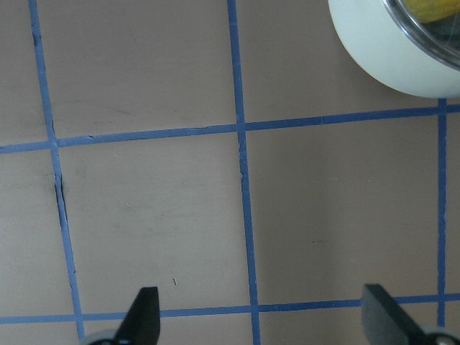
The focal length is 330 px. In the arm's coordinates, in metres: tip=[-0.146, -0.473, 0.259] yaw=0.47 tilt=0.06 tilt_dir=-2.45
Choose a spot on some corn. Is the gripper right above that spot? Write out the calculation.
Corn: pixel (427, 11)
Going straight down, the gripper lands at: (253, 194)
Offset right in the picture ~ 0.165 m
Offset up in the picture ~ 0.191 m
Picture right, in the arm's axes = (cos(yaw), sin(yaw)) = (cos(0.47), sin(0.47)) = (0.892, 0.453)
Picture up, in the arm's axes = (-sin(yaw), cos(yaw)) = (-0.453, 0.892)
Move = offset right * picture right + offset up * picture up = 0.165 * (0.892, 0.453) + 0.191 * (-0.453, 0.892) = (0.061, 0.245) m
Target = tip + move = (-0.146, -0.473) + (0.061, 0.245) = (-0.085, -0.228) m
Length of the move = sqrt(0.061**2 + 0.245**2) = 0.252 m
Lined up (within 0.02 m)? 0.252 >= 0.02, so no
